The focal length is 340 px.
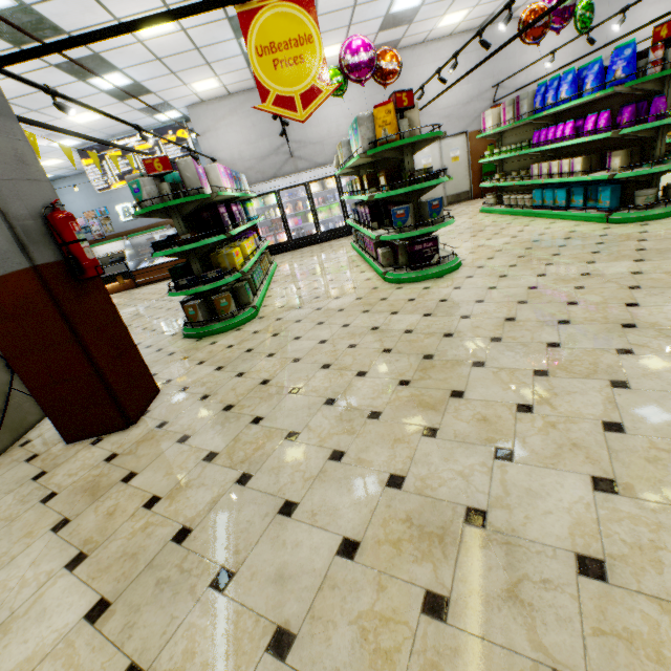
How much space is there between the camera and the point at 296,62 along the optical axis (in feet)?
8.29

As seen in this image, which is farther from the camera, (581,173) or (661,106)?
(581,173)

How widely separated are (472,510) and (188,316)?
476 cm

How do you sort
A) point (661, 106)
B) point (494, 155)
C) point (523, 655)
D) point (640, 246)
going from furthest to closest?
point (494, 155), point (661, 106), point (640, 246), point (523, 655)

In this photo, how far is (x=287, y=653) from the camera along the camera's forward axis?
1.29m

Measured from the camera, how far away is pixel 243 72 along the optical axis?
923cm

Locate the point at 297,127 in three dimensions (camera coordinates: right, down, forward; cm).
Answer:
(-127, -688, 1109)

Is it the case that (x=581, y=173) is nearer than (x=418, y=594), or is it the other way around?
(x=418, y=594)

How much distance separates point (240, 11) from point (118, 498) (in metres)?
3.53

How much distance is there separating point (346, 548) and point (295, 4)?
349cm

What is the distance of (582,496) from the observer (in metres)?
1.56

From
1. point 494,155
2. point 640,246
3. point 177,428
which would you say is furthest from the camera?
point 494,155

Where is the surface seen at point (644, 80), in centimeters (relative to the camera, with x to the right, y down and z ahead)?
(419, -347, 455)

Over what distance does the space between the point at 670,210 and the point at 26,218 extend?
779 centimetres

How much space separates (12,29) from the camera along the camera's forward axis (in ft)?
17.4

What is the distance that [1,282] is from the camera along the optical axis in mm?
2568

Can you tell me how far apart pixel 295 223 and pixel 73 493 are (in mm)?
10294

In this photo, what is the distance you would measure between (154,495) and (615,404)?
299 centimetres

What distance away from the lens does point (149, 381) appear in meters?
3.58

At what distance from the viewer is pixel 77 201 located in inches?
633

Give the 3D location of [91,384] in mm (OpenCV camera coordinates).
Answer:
(-2140, 428, 2945)

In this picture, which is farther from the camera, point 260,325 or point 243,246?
point 243,246

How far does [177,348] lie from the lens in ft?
16.3
